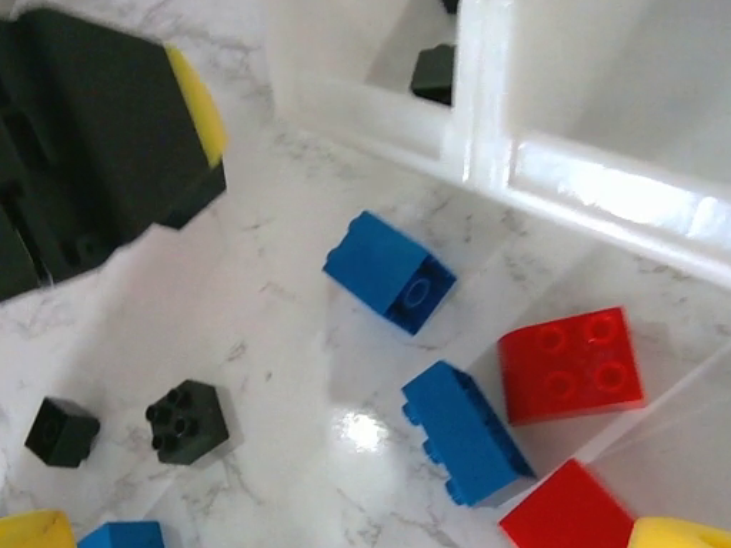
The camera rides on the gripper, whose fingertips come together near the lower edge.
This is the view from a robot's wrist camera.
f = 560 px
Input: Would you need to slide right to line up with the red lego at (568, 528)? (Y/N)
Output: Y
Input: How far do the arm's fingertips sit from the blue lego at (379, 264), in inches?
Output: 5.7 in
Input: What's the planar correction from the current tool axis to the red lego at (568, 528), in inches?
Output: 2.5 in right, then 2.0 in down
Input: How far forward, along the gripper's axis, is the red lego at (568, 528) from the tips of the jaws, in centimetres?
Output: 5.6 cm
